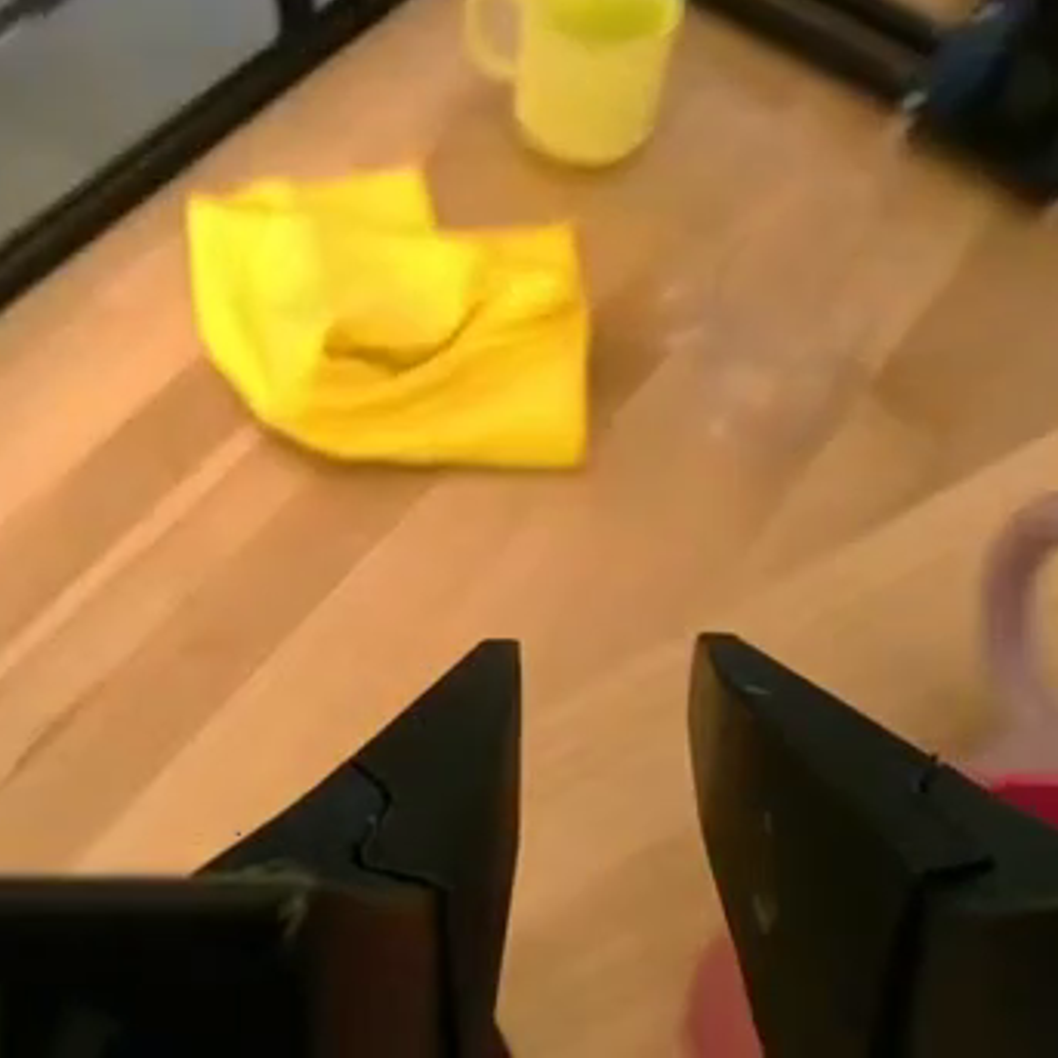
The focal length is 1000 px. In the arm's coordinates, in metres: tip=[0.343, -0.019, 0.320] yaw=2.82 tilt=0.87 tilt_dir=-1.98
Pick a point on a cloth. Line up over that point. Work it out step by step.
Cloth: pixel (396, 328)
Going straight down, the gripper lands at: (438, 973)
Gap right in the picture ≈ -0.033 m
Gap up in the picture ≈ 0.288 m
Picture right, in the arm's axes = (cos(yaw), sin(yaw)) = (cos(2.82), sin(2.82)) = (-0.949, 0.316)
Picture up, in the arm's axes = (-sin(yaw), cos(yaw)) = (-0.316, -0.949)
Move = gap right · picture right + gap up · picture up = -0.033 · (-0.949, 0.316) + 0.288 · (-0.316, -0.949) = (-0.060, -0.284) m
New position = tip + move = (0.343, -0.019) + (-0.060, -0.284) = (0.283, -0.303) m
Length of the move = √((-0.060)² + (-0.284)²) = 0.290 m
Lined up before the move (within 0.02 m)? 0.290 ≥ 0.02, so no
